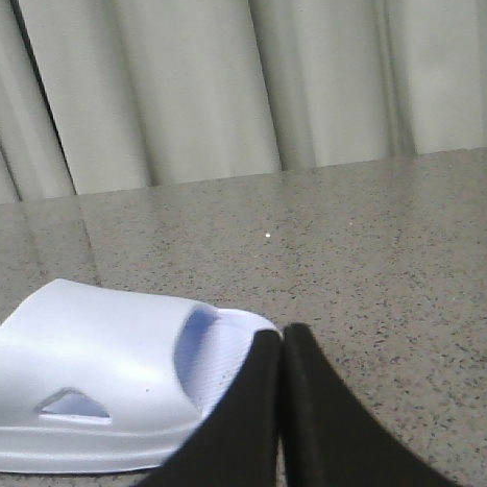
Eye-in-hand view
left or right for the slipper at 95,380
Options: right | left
left
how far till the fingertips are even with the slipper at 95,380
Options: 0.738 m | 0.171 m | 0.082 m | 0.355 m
0.082 m
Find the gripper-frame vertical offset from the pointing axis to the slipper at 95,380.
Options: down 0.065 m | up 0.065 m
down 0.065 m
